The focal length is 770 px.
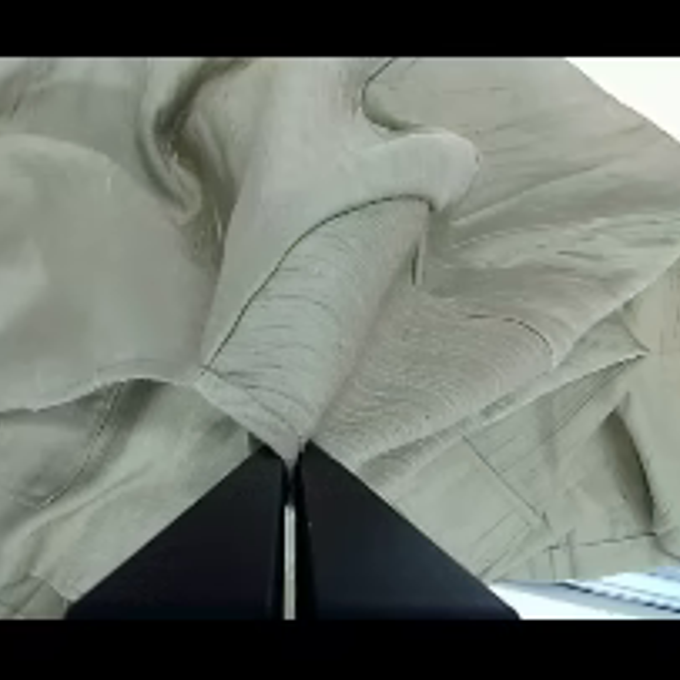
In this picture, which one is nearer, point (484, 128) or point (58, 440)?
point (484, 128)

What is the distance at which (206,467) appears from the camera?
1.322 feet

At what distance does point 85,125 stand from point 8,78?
4.1cm

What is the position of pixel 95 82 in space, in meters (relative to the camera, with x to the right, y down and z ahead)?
(-0.107, -0.113, 0.335)

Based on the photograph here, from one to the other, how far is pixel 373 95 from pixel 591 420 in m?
0.182

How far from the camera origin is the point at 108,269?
0.331 meters

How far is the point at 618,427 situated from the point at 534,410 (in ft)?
0.130

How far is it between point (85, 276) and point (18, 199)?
0.047 metres

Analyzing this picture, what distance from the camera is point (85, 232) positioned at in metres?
0.333

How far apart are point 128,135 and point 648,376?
259 mm

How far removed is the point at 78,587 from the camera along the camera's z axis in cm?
41.5

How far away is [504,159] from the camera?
309 millimetres

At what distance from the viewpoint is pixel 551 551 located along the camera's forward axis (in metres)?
0.400

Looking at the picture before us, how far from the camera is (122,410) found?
0.403 meters

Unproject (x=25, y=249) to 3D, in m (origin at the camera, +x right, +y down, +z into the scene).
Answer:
(-0.140, -0.040, 0.336)

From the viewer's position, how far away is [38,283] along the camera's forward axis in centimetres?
33.5

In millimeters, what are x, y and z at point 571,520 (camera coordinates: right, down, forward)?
(117, 92, 395)

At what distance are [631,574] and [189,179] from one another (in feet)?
0.965

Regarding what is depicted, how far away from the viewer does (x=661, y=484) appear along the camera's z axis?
0.371 metres

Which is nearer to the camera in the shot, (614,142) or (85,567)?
(614,142)
